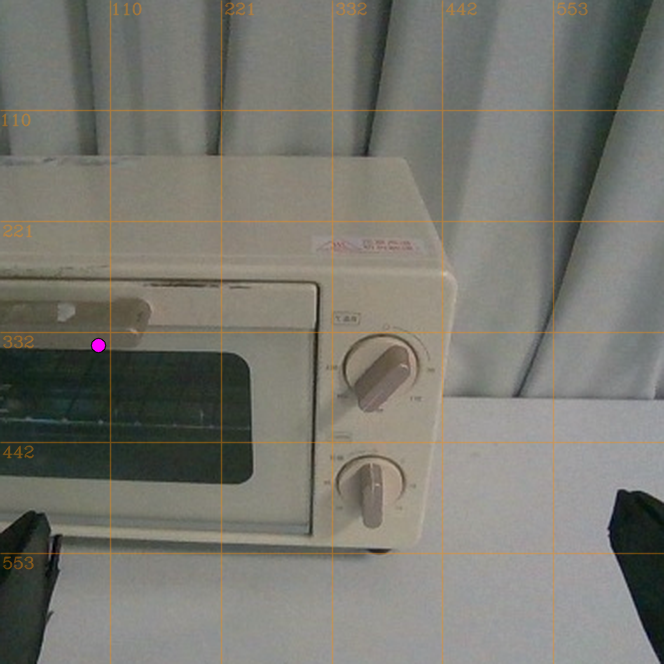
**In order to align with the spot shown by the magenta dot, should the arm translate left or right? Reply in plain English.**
Confirmed: left.

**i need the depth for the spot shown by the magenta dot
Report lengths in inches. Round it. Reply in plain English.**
About 12 inches.

